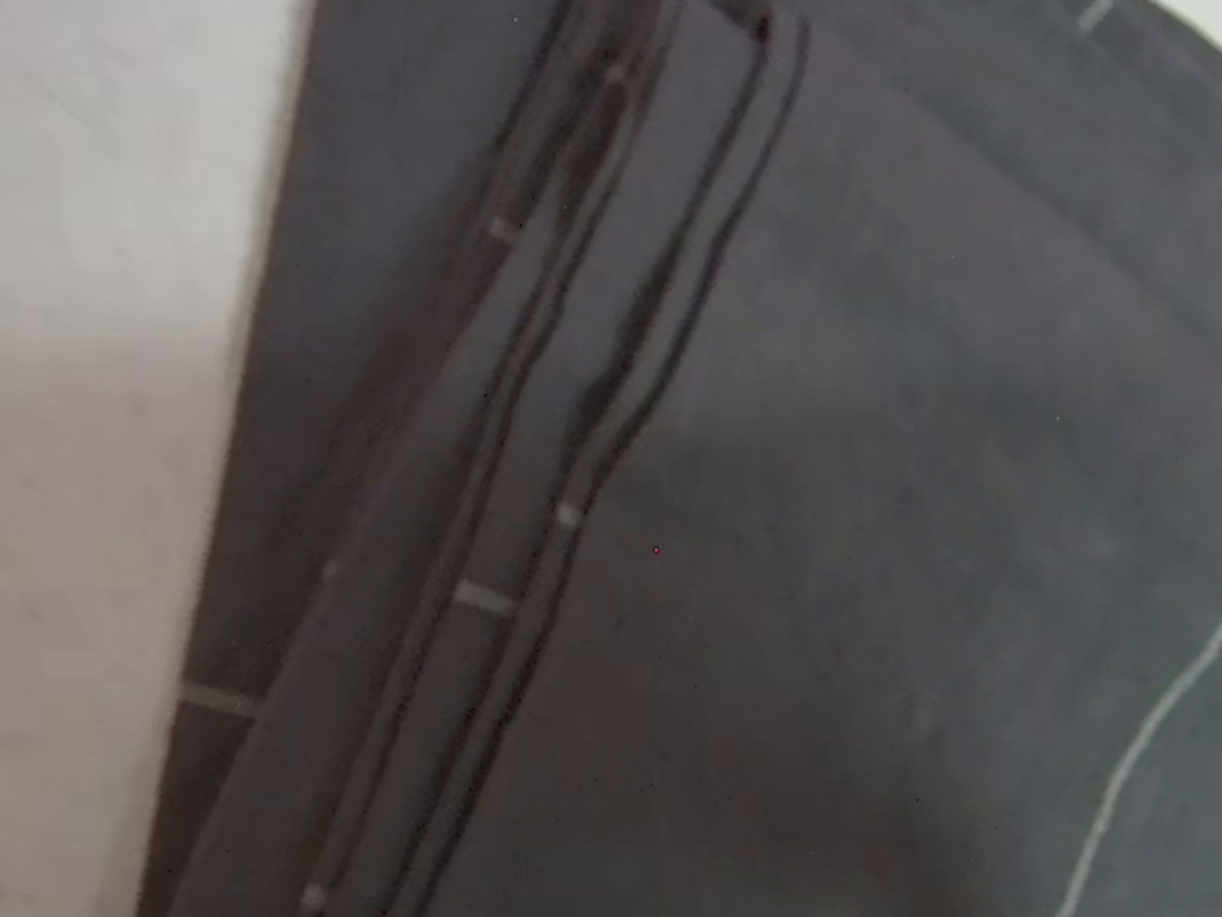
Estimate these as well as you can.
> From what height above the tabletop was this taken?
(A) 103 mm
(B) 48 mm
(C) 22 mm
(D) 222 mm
(A) 103 mm
